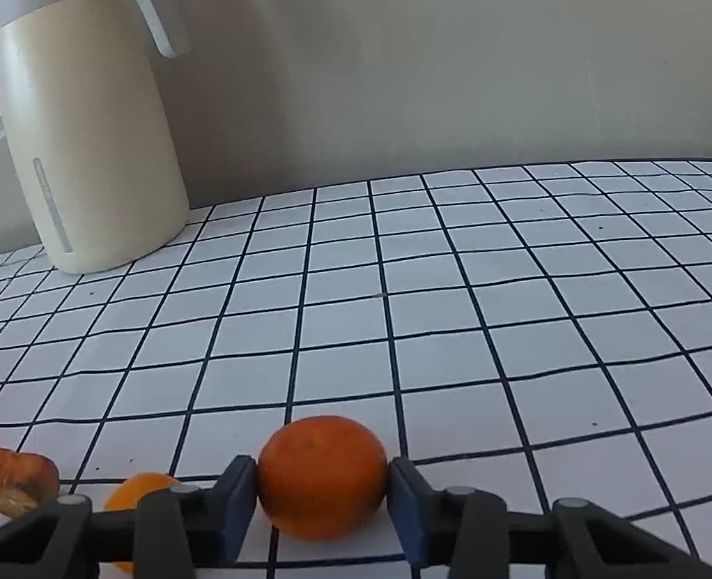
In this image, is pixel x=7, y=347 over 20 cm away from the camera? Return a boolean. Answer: True
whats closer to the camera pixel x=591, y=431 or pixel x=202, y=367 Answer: Pixel x=591, y=431
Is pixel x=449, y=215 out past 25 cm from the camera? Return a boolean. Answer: True
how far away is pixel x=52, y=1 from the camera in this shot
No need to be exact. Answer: 29 cm
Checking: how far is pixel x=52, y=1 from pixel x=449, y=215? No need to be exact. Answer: 34 cm
